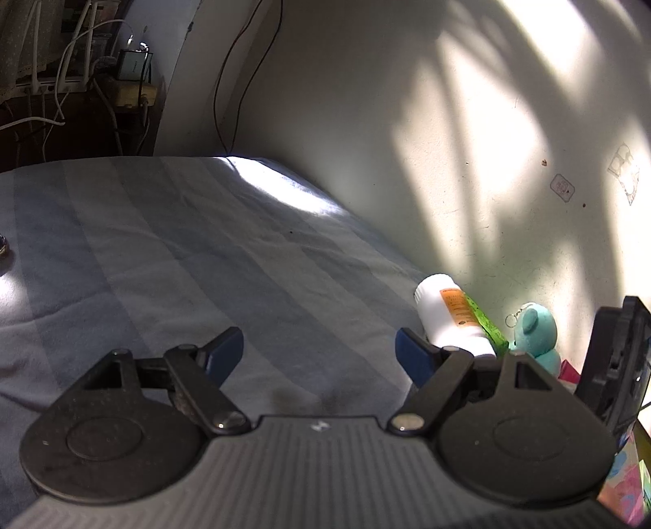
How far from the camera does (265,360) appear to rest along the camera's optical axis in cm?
18.7

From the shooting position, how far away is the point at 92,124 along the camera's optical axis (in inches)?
14.21

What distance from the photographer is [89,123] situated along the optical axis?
1.165 feet

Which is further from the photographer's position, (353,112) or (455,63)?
(353,112)

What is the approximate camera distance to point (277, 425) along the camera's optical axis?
0.060 meters

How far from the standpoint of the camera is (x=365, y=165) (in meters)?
0.436

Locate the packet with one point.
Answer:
(488,326)

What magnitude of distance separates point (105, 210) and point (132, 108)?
0.269m

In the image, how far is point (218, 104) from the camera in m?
0.512

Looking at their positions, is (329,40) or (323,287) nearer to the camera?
(323,287)

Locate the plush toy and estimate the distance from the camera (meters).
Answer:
(533, 330), 0.280 meters

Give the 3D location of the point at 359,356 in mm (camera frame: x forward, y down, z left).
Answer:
(225, 73, -32)

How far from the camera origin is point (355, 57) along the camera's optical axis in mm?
386

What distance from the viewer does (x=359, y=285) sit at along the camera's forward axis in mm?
307

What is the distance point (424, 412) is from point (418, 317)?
0.258 m

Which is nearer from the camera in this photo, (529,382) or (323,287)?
(529,382)

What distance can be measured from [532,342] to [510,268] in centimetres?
11.4

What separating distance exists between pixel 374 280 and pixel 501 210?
7.93 inches

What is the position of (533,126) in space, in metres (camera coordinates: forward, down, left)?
(0.287, -0.172, -0.275)
